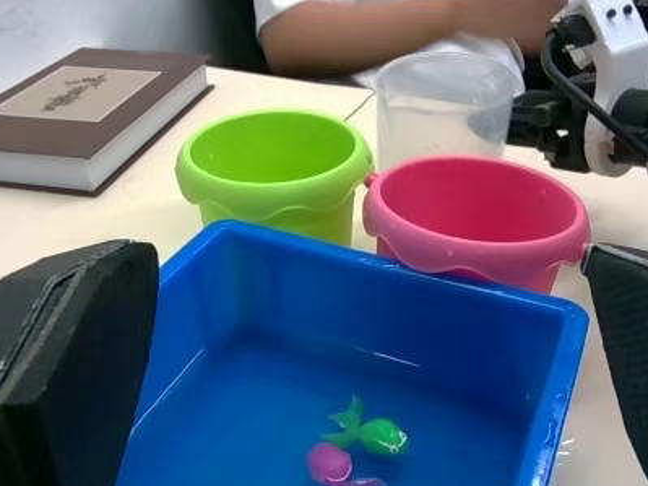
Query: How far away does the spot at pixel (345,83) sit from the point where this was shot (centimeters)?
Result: 86.6 cm
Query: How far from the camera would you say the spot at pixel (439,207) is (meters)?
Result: 0.381 m
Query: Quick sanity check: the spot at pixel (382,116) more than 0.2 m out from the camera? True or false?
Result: True
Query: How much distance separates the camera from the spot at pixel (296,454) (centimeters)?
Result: 29.4 cm
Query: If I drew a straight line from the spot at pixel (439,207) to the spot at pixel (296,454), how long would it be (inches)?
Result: 6.6 in
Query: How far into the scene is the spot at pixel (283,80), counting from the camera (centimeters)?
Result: 75.0 cm
